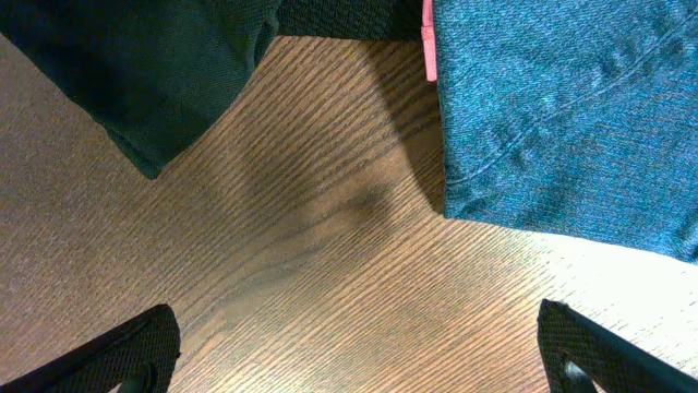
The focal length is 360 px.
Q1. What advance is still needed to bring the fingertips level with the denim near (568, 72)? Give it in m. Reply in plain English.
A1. The denim near (568, 72) is 0.053 meters ahead.

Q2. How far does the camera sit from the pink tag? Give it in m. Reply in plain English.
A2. Roughly 0.110 meters from the viewpoint.

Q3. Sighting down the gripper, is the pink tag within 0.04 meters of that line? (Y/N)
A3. N

